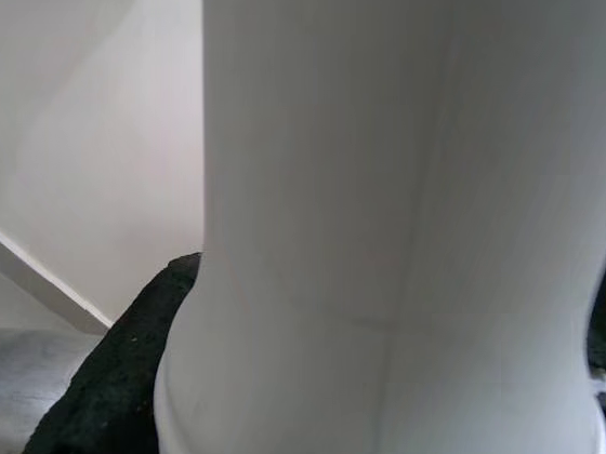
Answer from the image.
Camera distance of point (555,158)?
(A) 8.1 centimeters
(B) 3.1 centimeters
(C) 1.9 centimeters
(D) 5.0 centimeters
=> (D)
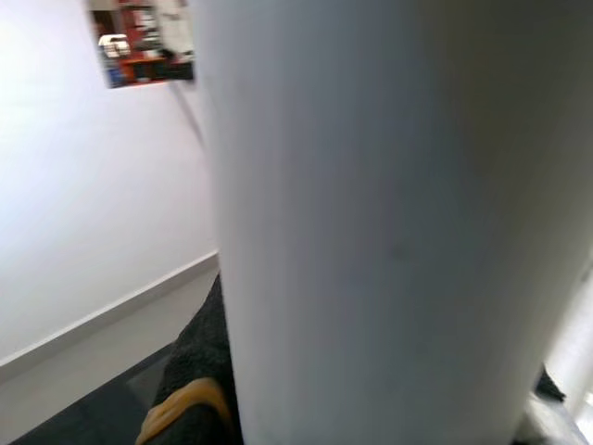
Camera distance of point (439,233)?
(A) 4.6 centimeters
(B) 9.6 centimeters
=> (A)
